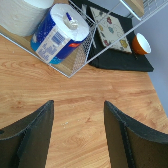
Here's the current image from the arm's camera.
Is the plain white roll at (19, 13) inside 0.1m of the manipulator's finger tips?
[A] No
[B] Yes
[A]
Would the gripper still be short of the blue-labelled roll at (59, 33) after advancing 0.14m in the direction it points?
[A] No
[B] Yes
[B]
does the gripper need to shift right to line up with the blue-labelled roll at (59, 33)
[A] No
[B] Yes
[A]
